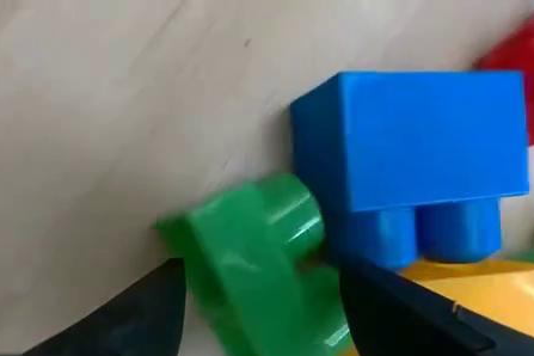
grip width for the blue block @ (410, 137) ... 2.7 inches
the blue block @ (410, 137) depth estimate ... 4.3 inches
